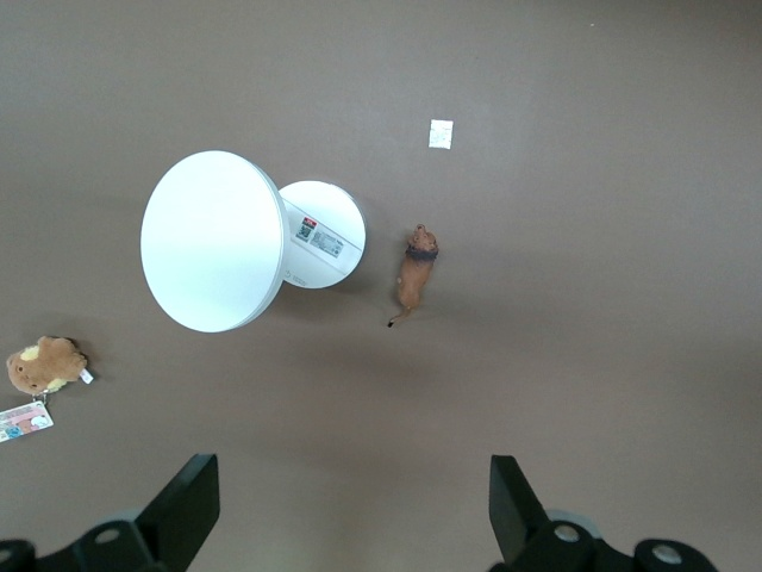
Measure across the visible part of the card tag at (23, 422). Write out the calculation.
True span ≈ 3.8 cm
Opposite edges: (18, 406), (27, 433)
Span in the image = √((27 − 18)² + (433 − 406)²) = 28 px
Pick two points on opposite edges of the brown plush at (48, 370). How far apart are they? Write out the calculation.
True span ≈ 5.9 cm
Opposite edges: (34, 346), (59, 389)
Span in the image = √((59 − 34)² + (389 − 346)²) = 50 px
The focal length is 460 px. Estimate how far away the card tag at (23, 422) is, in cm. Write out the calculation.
Distance = focal length × true span / span in the image = 460 × 3.8 / 28 = 62.4 cm
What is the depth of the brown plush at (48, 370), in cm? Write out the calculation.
Distance = focal length × true span / span in the image = 460 × 5.9 / 50 = 54.3 cm
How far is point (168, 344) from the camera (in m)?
0.569
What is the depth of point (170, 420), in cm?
59.0
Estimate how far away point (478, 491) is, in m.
0.604
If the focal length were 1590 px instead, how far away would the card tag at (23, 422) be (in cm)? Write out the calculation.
Distance = focal length × true span / span in the image = 1590 × 3.8 / 28 = 215.8 cm
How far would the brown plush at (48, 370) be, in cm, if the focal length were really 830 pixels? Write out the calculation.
Distance = focal length × true span / span in the image = 830 × 5.9 / 50 = 97.9 cm
